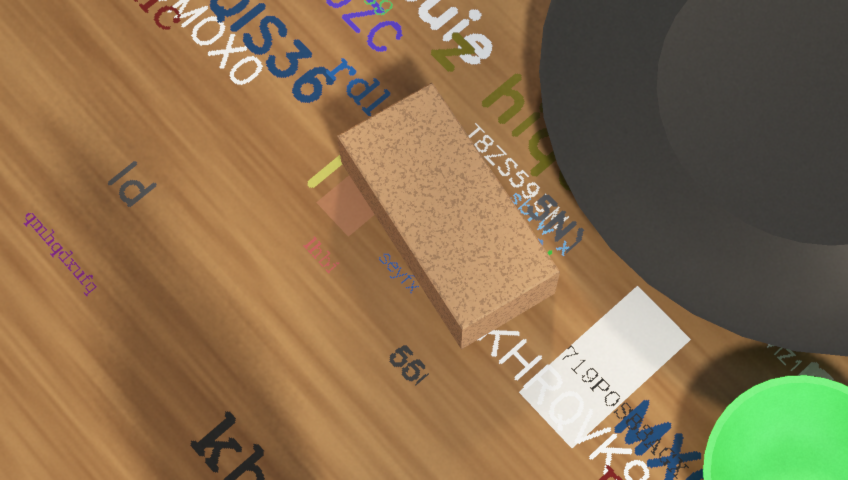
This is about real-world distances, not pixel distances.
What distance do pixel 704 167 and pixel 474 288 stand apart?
0.126 m

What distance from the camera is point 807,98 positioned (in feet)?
2.282

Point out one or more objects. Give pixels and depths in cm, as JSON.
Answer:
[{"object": "box", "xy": [447, 215], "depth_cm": 64.8}]

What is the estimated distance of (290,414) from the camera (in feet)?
2.146

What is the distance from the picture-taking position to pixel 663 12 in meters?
0.709

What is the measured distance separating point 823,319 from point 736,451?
6.8 cm

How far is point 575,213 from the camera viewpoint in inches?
26.88

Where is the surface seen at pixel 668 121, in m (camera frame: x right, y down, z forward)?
(0.111, -0.054, 0.693)

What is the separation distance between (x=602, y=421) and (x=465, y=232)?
0.100 metres

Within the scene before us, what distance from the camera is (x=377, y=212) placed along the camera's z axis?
0.672 metres

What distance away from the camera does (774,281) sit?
660mm

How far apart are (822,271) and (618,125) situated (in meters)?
0.110

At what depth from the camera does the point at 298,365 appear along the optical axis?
2.169 ft

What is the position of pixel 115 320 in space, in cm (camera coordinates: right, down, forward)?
(-13.5, 3.5, 66.9)

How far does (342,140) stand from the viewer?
66.0 cm

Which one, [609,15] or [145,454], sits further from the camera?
[609,15]

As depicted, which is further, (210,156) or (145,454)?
(210,156)
